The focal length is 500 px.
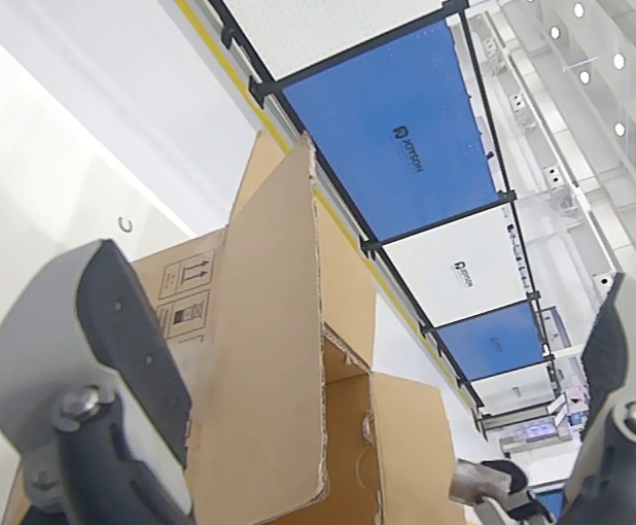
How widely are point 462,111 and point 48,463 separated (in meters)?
3.080

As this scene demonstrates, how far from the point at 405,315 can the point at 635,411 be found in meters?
4.279

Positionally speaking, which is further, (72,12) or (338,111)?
(338,111)

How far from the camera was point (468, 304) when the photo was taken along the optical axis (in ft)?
14.403

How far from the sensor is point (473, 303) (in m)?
4.393

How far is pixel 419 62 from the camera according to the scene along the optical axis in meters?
2.633

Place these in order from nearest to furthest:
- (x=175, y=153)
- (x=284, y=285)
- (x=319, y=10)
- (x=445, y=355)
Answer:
1. (x=284, y=285)
2. (x=175, y=153)
3. (x=319, y=10)
4. (x=445, y=355)

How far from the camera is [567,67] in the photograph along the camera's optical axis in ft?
23.643

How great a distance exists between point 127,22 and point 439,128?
184.3 centimetres

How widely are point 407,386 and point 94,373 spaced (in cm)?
60.3

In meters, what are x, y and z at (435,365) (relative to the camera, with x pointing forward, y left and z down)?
(4.783, -1.167, 1.024)

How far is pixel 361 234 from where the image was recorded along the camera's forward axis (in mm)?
3725

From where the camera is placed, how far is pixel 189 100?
6.831 ft

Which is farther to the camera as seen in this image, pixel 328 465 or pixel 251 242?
pixel 328 465

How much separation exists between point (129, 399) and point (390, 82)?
2.872m

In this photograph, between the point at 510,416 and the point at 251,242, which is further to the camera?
the point at 510,416

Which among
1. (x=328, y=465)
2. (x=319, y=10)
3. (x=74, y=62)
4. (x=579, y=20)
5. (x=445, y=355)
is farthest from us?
(x=579, y=20)

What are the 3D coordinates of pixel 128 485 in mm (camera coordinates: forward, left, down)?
(77, 29, 34)

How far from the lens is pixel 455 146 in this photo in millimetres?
3074

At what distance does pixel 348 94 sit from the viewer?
9.152 ft

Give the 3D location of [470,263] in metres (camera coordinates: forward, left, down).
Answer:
(3.967, -1.263, 0.004)

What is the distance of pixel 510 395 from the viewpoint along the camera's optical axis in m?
5.717

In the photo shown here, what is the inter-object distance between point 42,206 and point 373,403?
410 mm
